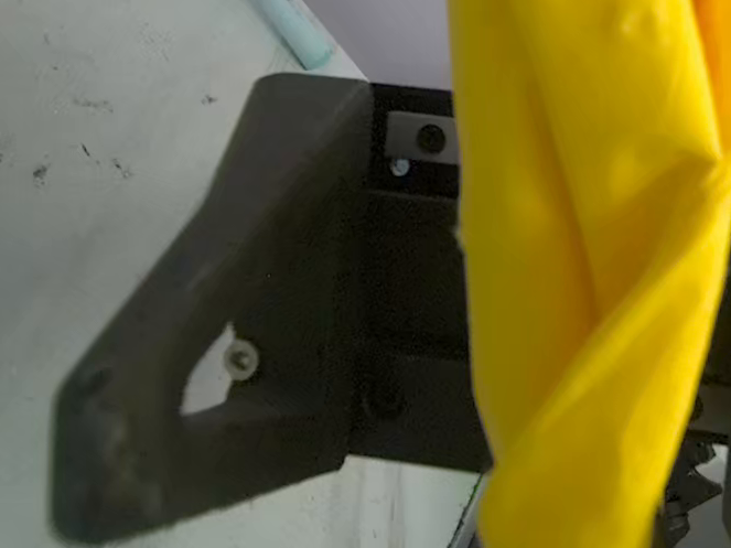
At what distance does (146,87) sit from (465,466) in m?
0.422

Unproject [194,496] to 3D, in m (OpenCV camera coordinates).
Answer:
(-0.018, 0.023, 0.102)

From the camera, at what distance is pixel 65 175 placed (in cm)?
45.0

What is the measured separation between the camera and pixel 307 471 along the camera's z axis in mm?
140

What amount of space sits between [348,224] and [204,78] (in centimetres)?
44.8

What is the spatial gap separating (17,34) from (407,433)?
409 mm

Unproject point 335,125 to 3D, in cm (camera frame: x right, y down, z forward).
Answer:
(-0.4, -2.3, 12.6)

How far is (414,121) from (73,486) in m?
0.093

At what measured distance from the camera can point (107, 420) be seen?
0.083 meters

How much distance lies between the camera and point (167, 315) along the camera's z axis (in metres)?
0.090

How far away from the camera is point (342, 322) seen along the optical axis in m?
0.145

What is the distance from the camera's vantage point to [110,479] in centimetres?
8.4

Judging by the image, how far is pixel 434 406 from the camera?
0.152 meters

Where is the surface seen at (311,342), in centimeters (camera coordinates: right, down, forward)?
(-0.7, 1.0, 13.8)

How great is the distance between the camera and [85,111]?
1.571 feet

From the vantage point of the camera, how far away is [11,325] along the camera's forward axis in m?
0.395

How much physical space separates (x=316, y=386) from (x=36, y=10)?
0.432 metres
